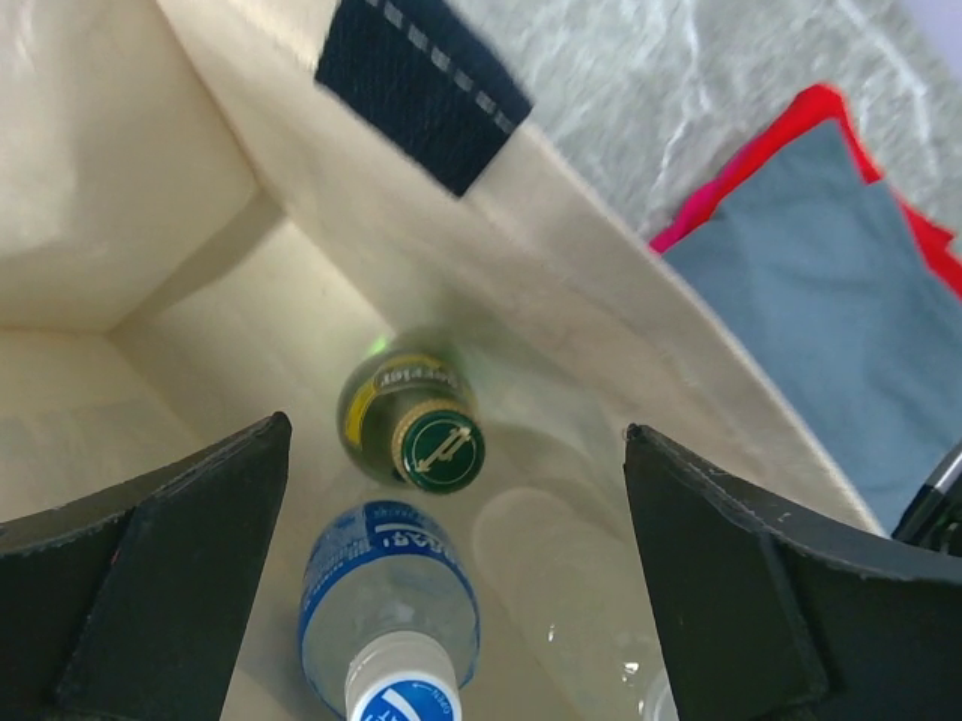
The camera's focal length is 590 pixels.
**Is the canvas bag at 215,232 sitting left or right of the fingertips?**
left

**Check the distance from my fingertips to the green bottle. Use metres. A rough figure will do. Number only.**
0.03

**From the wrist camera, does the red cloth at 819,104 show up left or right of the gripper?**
right

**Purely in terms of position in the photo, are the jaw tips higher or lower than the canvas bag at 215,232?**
lower

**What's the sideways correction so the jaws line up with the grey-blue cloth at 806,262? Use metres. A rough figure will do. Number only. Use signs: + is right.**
0.20

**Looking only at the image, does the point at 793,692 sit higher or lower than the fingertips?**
lower

